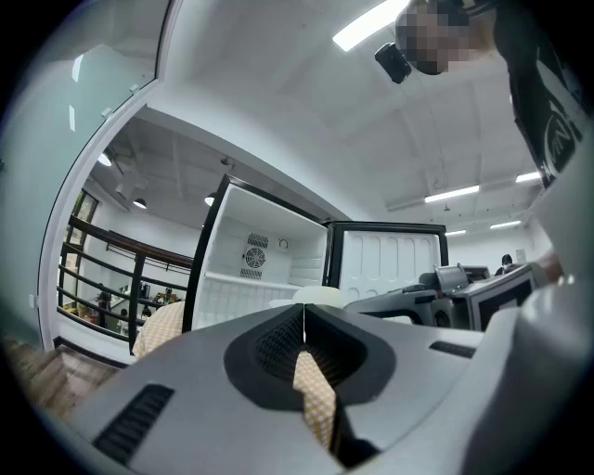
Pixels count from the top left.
What distance separates the surface at x=373, y=145 from the camera? I need it in m. Answer: 2.38
Verify: the surface at x=389, y=142 has smaller depth from the camera than the surface at x=280, y=161. True or false? Answer: False.
Looking at this photo, what's the depth of the surface at x=227, y=168? I need it in m. Answer: 2.59
Need the camera-distance difference: the surface at x=205, y=194 minus the surface at x=393, y=227. I need it in m. Answer: 2.87
Need depth of the surface at x=411, y=290 from the camera. I need it in m. Answer: 0.12
